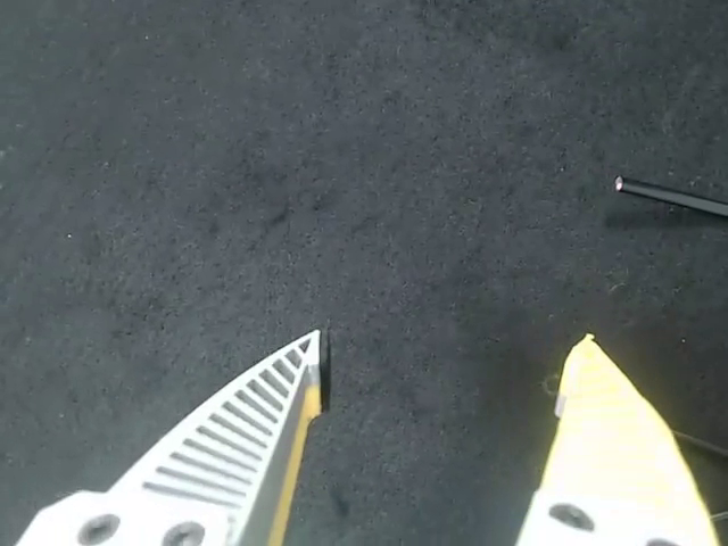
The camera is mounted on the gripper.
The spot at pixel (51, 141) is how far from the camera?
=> Around 8.8 inches
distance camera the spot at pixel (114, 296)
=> Around 8.5 inches
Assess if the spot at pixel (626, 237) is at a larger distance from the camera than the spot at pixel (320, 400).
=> Yes
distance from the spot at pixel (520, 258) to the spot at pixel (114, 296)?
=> Around 6.4 inches
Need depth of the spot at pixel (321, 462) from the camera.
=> Around 7.9 inches
